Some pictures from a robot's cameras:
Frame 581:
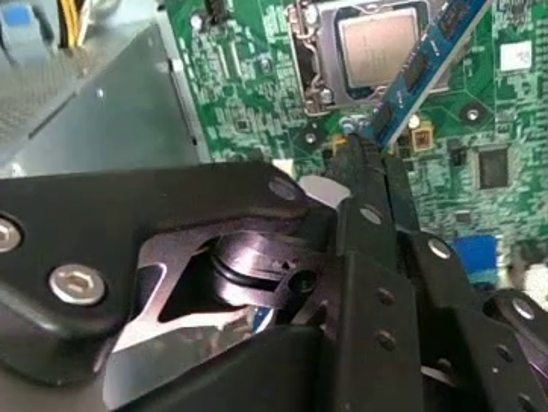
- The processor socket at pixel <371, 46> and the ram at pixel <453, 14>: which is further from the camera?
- The processor socket, by depth.
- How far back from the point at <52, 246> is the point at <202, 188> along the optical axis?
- 1.1 inches farther.
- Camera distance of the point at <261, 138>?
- That's 11.2 inches.
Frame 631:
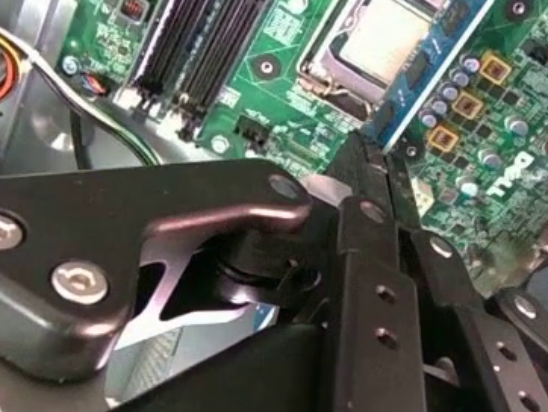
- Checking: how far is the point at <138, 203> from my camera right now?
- Depth: 3.7 inches.
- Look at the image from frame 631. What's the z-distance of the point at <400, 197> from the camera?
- Close to 5.8 inches.
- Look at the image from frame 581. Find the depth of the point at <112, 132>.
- Roughly 8.5 inches.
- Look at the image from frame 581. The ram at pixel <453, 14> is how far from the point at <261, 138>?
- 5.0 inches or so.
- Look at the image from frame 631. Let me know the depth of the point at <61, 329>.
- It's 2.8 inches away.
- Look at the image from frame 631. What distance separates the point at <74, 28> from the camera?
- Roughly 10.3 inches.
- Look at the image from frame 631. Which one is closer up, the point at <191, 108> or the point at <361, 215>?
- The point at <361, 215> is in front.
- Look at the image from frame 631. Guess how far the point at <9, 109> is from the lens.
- About 11.4 inches.
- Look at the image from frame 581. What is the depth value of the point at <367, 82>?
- Roughly 10.2 inches.
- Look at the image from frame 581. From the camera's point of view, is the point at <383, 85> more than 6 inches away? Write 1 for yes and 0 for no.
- 1
